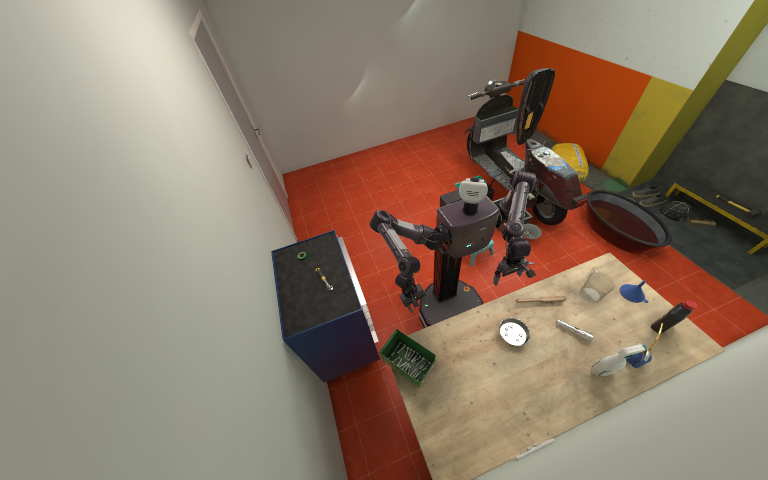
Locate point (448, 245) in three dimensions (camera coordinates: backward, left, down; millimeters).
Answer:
(-1543, -346, 30)

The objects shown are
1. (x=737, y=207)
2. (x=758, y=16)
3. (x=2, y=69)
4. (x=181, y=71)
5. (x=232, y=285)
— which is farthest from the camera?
(x=737, y=207)

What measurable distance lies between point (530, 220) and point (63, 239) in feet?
11.361

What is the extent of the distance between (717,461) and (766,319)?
355.6 centimetres

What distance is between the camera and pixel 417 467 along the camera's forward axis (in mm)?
1906

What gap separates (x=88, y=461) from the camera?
43.7 cm

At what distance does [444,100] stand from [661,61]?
2.433 meters

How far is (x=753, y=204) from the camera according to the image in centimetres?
265.1

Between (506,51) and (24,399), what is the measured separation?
5.323m

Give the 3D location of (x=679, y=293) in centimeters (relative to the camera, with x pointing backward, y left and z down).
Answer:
(-247.0, -253.8, 45.9)

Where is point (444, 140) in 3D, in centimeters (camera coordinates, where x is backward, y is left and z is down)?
(-441.3, -92.8, -152.7)

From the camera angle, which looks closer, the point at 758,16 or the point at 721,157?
the point at 758,16

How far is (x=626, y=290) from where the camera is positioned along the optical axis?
61.85 inches

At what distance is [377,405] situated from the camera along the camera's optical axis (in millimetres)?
2169

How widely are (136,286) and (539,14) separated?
491.4 cm

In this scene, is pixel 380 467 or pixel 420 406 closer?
pixel 420 406

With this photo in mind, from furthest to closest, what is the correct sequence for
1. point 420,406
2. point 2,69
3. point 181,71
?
point 181,71, point 420,406, point 2,69

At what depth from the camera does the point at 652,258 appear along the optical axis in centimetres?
271.5

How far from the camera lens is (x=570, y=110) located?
3.682m

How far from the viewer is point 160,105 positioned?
43.18 inches

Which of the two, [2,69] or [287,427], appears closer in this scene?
[2,69]

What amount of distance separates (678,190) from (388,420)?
3830 millimetres

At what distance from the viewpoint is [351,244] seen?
3245 mm
